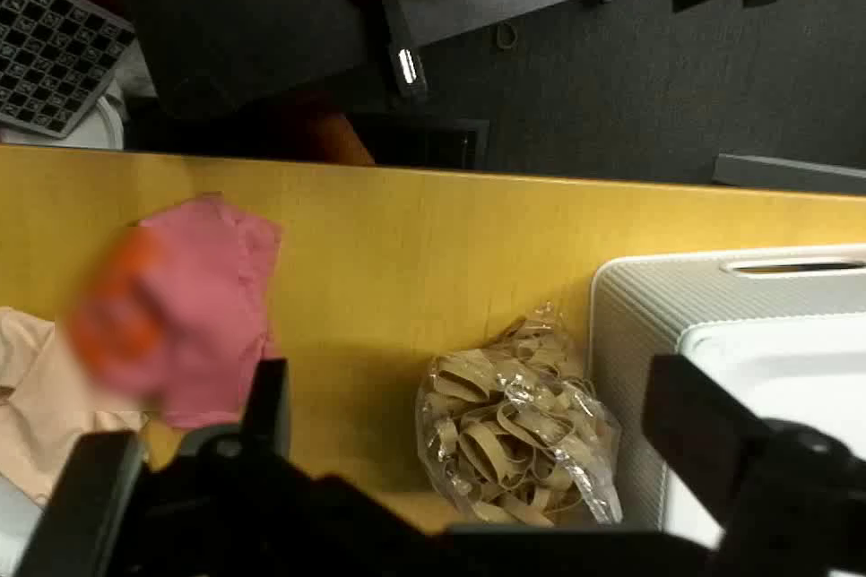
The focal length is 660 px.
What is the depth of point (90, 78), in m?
0.771
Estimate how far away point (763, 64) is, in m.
1.259
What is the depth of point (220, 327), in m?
0.577
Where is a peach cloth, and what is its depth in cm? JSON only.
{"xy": [32, 403], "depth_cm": 56.8}
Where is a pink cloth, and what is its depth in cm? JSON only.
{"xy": [207, 279], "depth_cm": 57.9}
